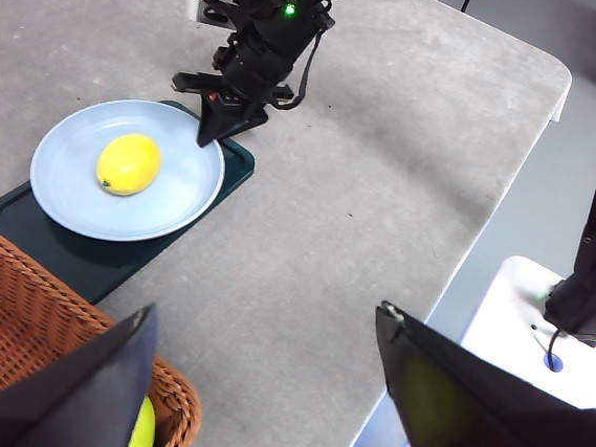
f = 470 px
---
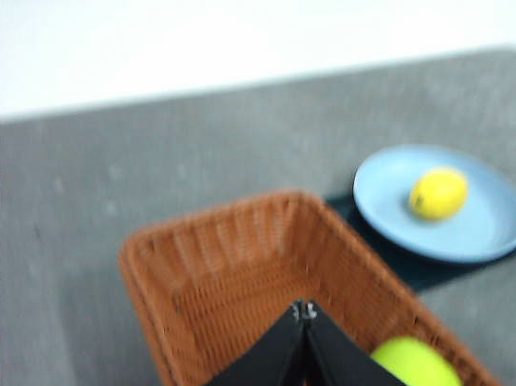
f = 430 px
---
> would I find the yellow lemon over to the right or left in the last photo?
right
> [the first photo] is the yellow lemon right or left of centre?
left
